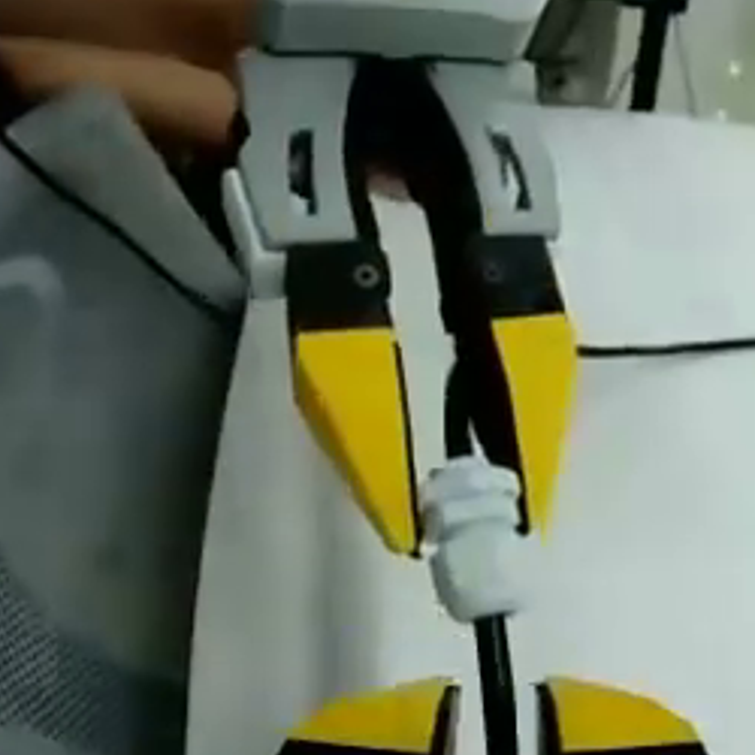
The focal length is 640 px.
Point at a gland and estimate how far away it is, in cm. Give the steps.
Location: (475, 526)
Edge pixels: (463, 457), (482, 616)
Span in pixels = sqrt((482 - 463)**2 + (616 - 457)**2) = 160 px
True span ~ 3.2 cm
Distance = focal length * true span / span in pixels = 640 * 3.2 / 160 = 12.8 cm
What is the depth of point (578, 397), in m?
0.34
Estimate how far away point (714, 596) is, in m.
0.26
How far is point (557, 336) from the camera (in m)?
0.15
